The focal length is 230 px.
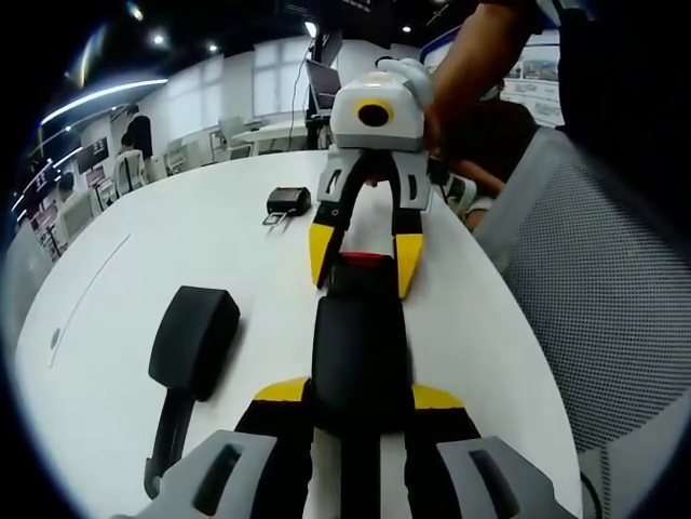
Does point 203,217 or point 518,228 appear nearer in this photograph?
point 518,228

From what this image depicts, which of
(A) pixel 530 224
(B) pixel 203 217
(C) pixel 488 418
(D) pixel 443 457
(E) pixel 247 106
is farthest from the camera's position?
(E) pixel 247 106

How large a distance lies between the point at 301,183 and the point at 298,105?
347.8 cm

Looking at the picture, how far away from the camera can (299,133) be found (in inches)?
55.96

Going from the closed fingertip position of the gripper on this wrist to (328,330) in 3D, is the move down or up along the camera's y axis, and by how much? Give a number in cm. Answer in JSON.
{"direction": "up", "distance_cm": 3.0}

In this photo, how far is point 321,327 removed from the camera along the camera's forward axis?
121 mm

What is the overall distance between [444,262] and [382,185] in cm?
20.8

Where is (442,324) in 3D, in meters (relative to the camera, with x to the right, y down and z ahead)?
(0.063, 0.036, 0.156)

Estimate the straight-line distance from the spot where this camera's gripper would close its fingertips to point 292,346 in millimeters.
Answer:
53

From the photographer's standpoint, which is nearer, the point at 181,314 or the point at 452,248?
the point at 181,314

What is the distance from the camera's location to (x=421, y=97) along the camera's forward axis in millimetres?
143

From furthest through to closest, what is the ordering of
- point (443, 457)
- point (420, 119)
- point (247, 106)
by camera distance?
1. point (247, 106)
2. point (420, 119)
3. point (443, 457)

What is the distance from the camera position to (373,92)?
0.413 feet

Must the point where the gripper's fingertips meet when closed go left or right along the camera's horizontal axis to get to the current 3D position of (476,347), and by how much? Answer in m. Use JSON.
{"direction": "right", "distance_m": 0.082}

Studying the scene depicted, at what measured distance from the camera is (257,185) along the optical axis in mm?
365

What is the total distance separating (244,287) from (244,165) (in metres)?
0.47

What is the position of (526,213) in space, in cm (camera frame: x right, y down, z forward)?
(19.2, -7.1, 19.9)

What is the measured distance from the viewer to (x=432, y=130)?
186 millimetres

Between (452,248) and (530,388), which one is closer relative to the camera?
(530,388)

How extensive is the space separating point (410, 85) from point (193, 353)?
243mm

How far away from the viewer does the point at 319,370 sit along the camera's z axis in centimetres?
10.5

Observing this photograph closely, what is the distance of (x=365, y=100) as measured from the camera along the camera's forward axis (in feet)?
0.43

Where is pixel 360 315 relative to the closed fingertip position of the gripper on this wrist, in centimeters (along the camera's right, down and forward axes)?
(-0.1, -3.7, 0.8)

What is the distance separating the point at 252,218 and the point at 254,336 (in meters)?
0.18

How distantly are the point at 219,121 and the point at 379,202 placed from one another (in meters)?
2.19

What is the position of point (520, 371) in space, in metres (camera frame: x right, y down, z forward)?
(0.118, 0.068, 0.122)

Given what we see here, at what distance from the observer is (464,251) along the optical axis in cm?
22.6
